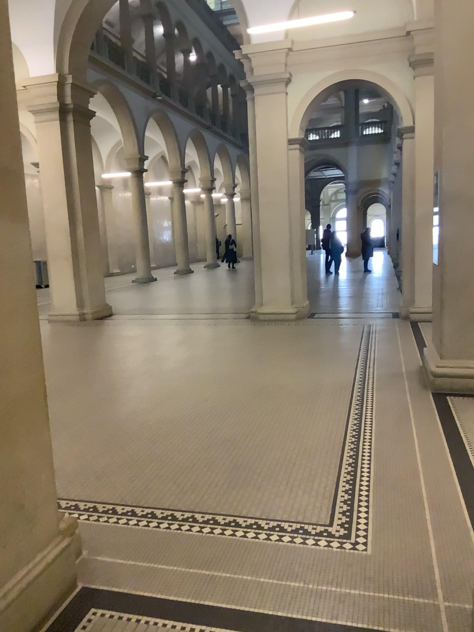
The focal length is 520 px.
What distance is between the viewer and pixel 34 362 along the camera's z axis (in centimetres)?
212

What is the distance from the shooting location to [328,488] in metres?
3.17

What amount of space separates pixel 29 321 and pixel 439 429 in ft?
10.3

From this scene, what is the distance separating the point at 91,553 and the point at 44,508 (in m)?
0.55

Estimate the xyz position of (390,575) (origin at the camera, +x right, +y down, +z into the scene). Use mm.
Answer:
(694, 1199, 2355)

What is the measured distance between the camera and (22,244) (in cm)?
210

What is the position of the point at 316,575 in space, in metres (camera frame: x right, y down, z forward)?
(0.36, 1.21, 2.38)

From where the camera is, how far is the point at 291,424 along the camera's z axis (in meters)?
4.23

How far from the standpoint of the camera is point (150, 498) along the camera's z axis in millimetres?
3166

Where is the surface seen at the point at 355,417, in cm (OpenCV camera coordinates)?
(98, 89, 431)

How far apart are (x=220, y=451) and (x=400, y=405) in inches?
67.6

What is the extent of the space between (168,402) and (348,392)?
1699mm

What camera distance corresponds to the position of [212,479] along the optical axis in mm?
3381

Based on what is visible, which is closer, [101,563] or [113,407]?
[101,563]

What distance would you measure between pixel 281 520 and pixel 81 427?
7.12 ft

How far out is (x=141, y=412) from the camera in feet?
15.3

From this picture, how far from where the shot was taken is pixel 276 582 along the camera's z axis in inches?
92.2

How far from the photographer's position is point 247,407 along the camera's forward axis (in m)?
4.69

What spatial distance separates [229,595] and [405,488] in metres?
1.34
